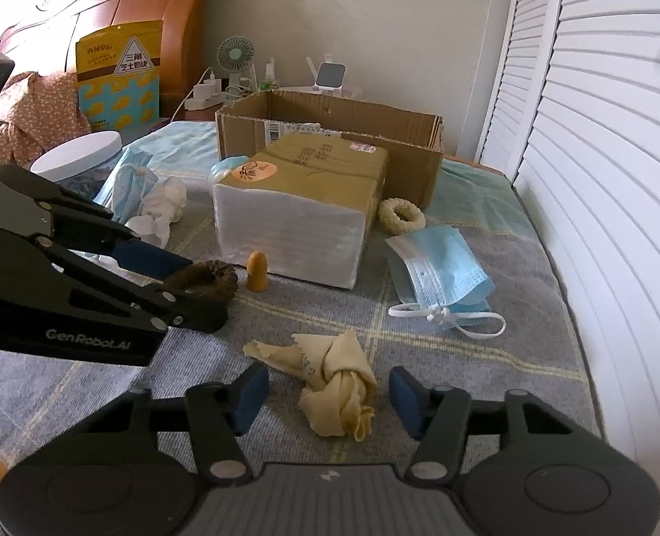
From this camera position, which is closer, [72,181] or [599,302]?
[599,302]

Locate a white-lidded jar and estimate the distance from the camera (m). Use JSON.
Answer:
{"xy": [78, 154], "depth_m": 0.229}

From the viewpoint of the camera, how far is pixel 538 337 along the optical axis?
19.5cm

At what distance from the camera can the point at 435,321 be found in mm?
182

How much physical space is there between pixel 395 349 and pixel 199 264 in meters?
0.12

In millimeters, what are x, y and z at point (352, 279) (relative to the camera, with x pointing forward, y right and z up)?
(210, 14, -7)

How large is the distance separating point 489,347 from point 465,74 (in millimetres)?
920

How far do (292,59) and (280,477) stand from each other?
1.09 meters

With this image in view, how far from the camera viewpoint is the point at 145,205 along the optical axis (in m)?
0.23

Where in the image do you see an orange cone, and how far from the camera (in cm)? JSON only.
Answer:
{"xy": [257, 271], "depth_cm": 20.3}

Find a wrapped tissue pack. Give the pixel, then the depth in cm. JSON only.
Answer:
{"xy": [300, 207], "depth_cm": 19.1}

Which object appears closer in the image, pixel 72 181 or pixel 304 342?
pixel 304 342

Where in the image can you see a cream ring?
[401, 214]

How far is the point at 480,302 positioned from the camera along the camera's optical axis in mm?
185

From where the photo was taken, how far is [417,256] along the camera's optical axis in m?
0.20

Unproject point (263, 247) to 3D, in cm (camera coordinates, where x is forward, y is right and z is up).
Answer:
(21.2, -4.2, 1.3)

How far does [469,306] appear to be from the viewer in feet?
0.60

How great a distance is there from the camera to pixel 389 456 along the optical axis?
0.13 meters

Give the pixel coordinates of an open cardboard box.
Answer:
[332,129]

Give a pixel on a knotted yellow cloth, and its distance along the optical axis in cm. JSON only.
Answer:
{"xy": [337, 386], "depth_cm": 13.4}

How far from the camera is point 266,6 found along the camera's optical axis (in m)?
0.81

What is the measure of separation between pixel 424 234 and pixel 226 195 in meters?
0.13
